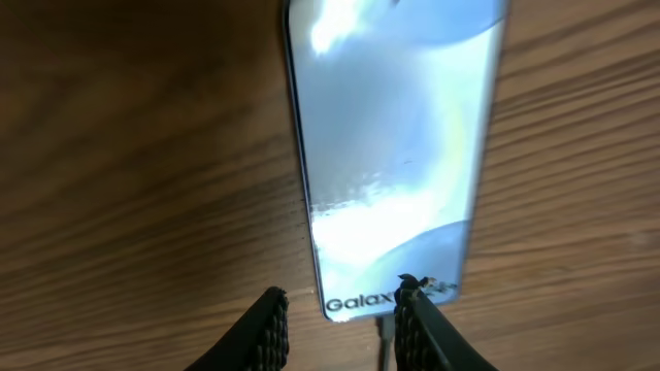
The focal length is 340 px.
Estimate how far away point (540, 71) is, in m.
0.134
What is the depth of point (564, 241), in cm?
18.7
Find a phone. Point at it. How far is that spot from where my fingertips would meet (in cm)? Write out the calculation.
Where the fingertips would meet: pixel (327, 304), depth ≈ 9.5 cm
Phone: pixel (393, 58), depth ≈ 11.5 cm
Ahead = object depth - fingertip depth = 11.5 - 9.5 = 2.0 cm
Right of the fingertips ≈ 2.2 cm
Down from the fingertips ≈ -7.8 cm
Straight-line distance = √(ahead² + right² + down²) = √(2.0² + 2.2² + (-7.8)²) = 8.3 cm
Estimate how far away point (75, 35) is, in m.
0.106
